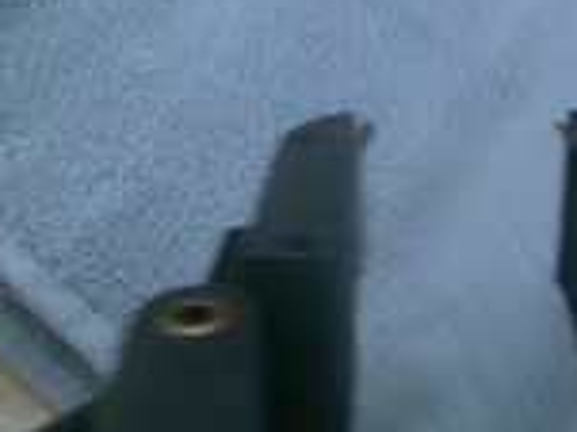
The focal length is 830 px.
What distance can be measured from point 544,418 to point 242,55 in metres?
0.117

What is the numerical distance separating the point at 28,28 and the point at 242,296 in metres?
0.150

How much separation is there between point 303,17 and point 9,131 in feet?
0.278

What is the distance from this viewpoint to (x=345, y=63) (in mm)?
220

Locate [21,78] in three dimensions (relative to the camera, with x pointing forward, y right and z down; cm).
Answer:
(19.4, -6.0, -3.2)

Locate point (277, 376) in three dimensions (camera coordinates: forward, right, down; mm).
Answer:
(77, -1, 14)

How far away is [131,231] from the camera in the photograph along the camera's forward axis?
17.7cm

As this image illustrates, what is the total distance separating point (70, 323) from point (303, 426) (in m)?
0.080

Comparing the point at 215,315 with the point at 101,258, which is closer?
the point at 215,315

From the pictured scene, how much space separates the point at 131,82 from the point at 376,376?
10.1cm

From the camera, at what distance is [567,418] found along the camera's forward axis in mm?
157

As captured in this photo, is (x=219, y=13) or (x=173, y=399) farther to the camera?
(x=219, y=13)

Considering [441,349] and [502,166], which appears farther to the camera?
[502,166]

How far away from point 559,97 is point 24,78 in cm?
13.4

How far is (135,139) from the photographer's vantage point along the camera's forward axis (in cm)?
19.1

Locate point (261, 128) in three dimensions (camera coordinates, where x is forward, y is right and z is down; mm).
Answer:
(201, -6, -21)

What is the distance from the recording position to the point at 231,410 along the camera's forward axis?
61mm

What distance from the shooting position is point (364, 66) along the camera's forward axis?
0.220 meters

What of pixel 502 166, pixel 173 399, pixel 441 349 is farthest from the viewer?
pixel 502 166

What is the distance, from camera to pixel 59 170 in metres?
0.183

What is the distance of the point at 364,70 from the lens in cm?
22.0

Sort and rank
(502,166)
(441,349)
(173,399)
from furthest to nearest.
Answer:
(502,166) → (441,349) → (173,399)

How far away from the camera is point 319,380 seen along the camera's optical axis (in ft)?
0.255
